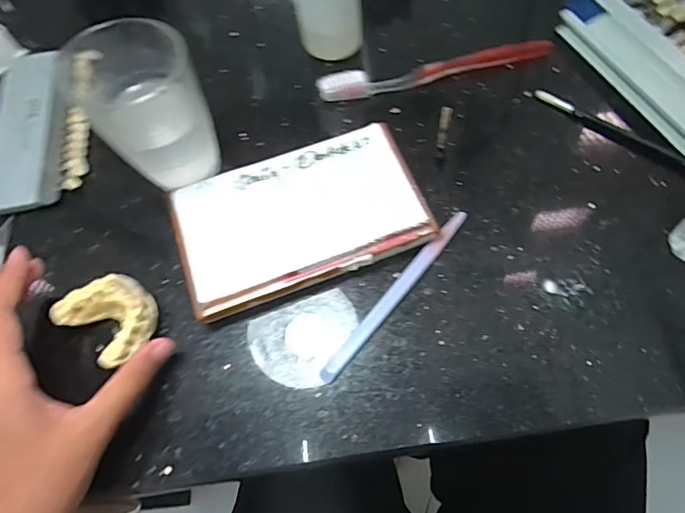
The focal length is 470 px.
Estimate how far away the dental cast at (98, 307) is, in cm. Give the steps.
Opposite edges: (71, 291), (134, 354)
True size parallel to the image plane ≈ 5.2 cm
Size in the image = √((134 - 71)² + (354 - 291)²) = 89 px
Distance from the camera = focal length × true size / size in the image = 470 × 5.2 / 89 = 27.5 cm
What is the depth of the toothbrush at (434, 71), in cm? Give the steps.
Opposite edges: (317, 90), (550, 52)
True size parallel to the image plane ≈ 18.6 cm
Size in the image = √((550 - 317)² + (90 - 52)²) = 236 px
Distance from the camera = focal length × true size / size in the image = 470 × 18.6 / 236 = 37.0 cm
